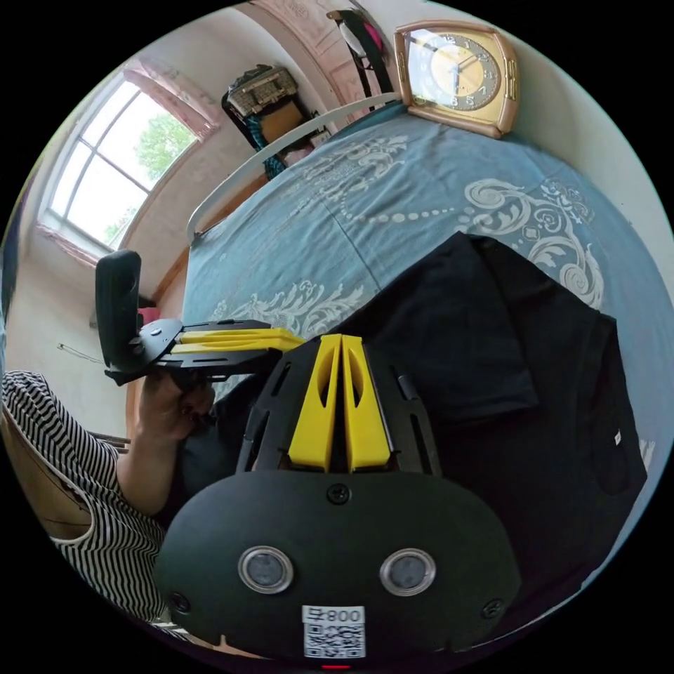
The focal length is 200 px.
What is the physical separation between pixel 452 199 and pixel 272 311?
1.218ft

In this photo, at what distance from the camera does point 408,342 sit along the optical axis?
219mm

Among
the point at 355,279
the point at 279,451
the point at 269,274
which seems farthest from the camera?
the point at 269,274

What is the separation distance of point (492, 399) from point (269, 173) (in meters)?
2.987

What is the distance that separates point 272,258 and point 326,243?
13.2 centimetres

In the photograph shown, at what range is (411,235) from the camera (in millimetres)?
263

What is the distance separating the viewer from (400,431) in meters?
0.067

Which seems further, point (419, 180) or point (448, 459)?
point (419, 180)

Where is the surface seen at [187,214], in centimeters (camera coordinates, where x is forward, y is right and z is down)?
(216.7, -237.3, -201.8)

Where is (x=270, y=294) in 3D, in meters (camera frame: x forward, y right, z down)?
(0.348, -0.126, -0.090)

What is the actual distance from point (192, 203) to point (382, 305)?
3578mm

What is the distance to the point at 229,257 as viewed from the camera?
47.5cm

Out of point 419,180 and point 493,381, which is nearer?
point 493,381

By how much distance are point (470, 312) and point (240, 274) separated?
0.460m

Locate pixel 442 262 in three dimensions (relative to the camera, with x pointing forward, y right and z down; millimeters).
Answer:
(217, 131, -102)

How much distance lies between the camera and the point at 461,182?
0.817ft

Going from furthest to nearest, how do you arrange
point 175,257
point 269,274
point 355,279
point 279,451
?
point 175,257 > point 269,274 > point 355,279 > point 279,451

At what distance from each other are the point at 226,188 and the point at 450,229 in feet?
2.527

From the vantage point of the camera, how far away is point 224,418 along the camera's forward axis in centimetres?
28.9

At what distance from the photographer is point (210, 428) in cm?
29.6

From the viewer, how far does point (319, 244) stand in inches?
13.23

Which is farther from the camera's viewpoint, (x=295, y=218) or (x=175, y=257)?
(x=175, y=257)

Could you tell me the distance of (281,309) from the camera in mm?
323
